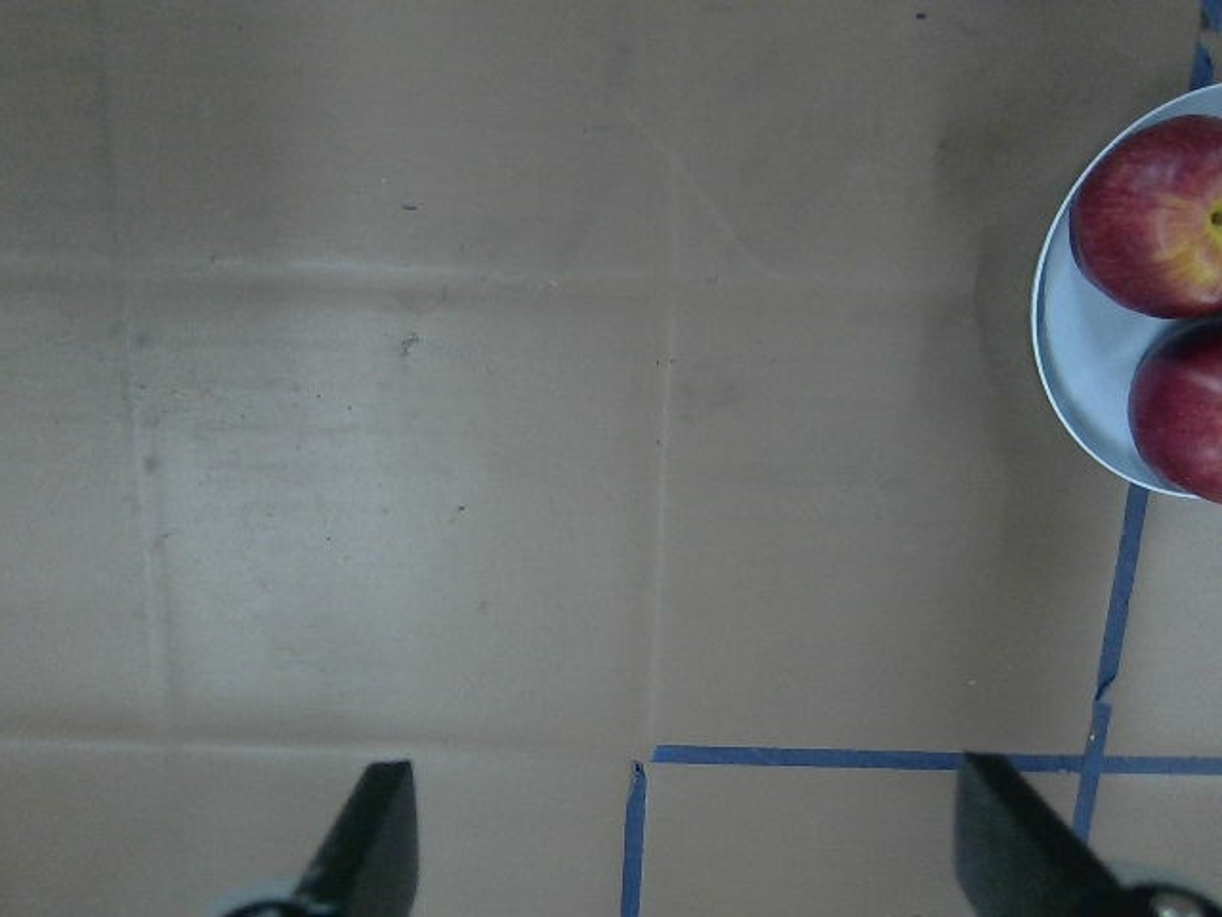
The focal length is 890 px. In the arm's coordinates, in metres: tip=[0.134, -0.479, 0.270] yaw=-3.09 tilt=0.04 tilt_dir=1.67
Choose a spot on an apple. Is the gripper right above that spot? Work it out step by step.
Apple: pixel (1148, 205)
Going straight down, the gripper lands at: (639, 493)
Offset right in the image ~ 0.194 m
Offset up in the image ~ 0.122 m
Image right, in the arm's axes = (cos(yaw), sin(yaw)) = (cos(-3.09), sin(-3.09)) = (-0.999, -0.052)
Image up, in the arm's axes = (-sin(yaw), cos(yaw)) = (0.052, -0.999)
Move = offset right * image right + offset up * image up = 0.194 * (-0.999, -0.052) + 0.122 * (0.052, -0.999) = (-0.187, -0.132) m
New position = tip + move = (0.134, -0.479) + (-0.187, -0.132) = (-0.053, -0.611) m
Distance to move = sqrt((-0.187)**2 + (-0.132)**2) = 0.229 m
Lined up (within 0.02 m)? 0.229 >= 0.02, so no
